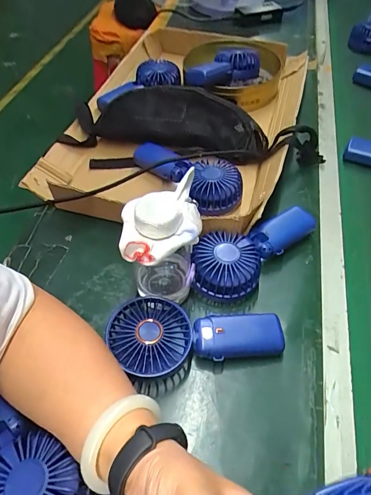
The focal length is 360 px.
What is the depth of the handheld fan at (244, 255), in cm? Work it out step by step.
Edge pixels: (192, 260), (316, 223)
Physical span: about 16.5 cm
Apparent span = sqrt((316 - 192)^2 + (260 - 223)^2) = 129 px
Distance from the camera = focal length * physical span / apparent span = 360 * 16.5 / 129 = 46.0 cm
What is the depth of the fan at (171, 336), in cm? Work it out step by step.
Edge pixels: (105, 336), (284, 336)
Physical span: about 19.1 cm
Apparent span = 284 - 105 = 179 px
Distance from the camera = focal length * physical span / apparent span = 360 * 19.1 / 179 = 38.4 cm
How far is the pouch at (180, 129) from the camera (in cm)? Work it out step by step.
Edge pixels: (101, 112), (268, 141)
Physical span: about 27.0 cm
Apparent span = sqrt((268 - 101)^2 + (141 - 112)^2) = 169 px
Distance from the camera = focal length * physical span / apparent span = 360 * 27.0 / 169 = 57.5 cm
